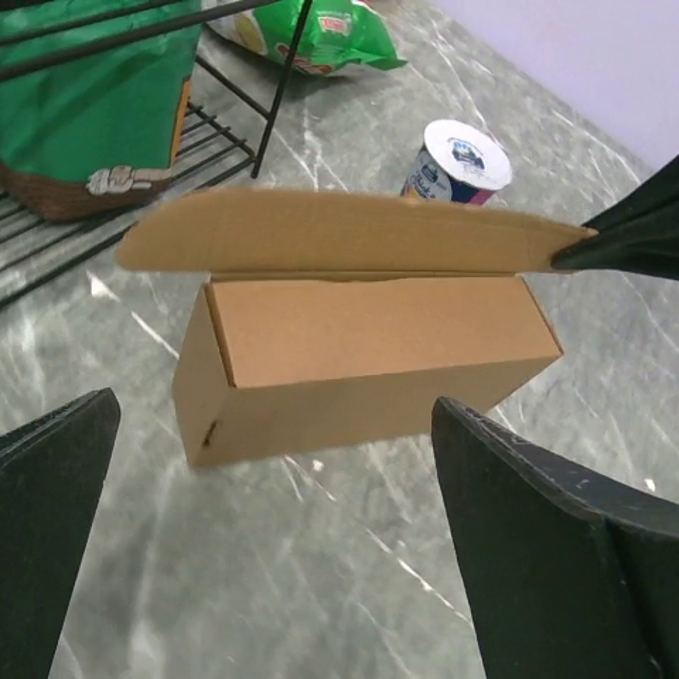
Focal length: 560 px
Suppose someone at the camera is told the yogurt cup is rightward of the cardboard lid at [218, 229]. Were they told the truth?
Yes
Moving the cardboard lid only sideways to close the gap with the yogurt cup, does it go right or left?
Right
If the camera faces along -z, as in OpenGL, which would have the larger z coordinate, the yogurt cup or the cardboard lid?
The cardboard lid
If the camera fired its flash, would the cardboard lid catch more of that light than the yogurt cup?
Yes
